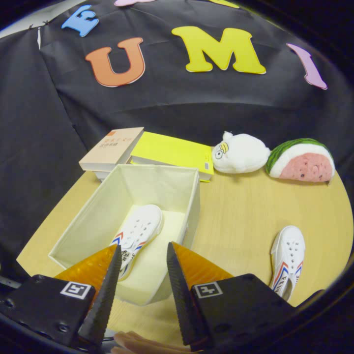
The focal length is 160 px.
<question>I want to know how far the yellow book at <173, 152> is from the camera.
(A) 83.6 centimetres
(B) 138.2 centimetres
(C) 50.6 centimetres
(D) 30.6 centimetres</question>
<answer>C</answer>
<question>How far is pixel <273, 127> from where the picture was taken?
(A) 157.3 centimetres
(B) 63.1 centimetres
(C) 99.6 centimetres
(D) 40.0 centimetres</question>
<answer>B</answer>
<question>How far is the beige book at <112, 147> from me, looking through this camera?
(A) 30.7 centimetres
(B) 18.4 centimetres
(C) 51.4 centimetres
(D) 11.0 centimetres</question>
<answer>C</answer>
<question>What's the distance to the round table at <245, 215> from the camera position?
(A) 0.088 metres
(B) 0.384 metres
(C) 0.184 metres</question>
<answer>B</answer>
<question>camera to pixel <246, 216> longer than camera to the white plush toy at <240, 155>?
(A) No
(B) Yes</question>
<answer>A</answer>
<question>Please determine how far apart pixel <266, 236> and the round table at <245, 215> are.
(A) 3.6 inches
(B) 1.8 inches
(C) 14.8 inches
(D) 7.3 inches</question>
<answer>A</answer>
